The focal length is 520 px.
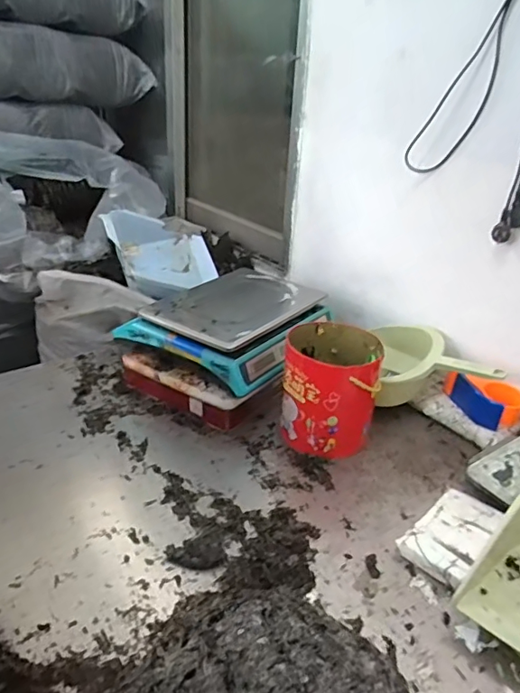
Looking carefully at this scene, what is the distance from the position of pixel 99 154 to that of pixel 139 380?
85.7 cm

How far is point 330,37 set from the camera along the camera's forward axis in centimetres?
109.6

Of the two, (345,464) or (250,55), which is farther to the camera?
(250,55)

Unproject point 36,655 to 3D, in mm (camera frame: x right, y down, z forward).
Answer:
(-238, 331, 575)

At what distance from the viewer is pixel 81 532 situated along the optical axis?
0.728 metres

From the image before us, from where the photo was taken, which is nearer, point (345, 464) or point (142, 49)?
point (345, 464)

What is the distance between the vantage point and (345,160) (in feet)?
3.783

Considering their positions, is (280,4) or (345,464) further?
(280,4)

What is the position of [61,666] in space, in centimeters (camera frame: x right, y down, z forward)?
(-20.7, 33.7, 56.3)

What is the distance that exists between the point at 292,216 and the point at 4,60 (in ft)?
3.016

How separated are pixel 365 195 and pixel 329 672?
38.58 inches

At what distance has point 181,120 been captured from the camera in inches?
67.61

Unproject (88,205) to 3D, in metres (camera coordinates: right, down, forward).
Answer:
(-0.512, -0.424, 1.593)

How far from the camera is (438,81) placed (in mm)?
913

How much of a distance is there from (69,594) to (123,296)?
2.225 ft

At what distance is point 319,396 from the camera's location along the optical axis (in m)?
0.837

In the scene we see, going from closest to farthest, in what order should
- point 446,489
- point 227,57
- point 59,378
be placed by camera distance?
point 446,489
point 59,378
point 227,57

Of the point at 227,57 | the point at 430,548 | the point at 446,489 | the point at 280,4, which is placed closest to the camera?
the point at 430,548

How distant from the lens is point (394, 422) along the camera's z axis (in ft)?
3.203

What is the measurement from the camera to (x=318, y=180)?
4.039 ft

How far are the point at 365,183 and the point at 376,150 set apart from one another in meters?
0.076

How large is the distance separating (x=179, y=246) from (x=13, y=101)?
66.6 cm

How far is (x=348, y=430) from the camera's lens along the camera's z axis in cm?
86.5
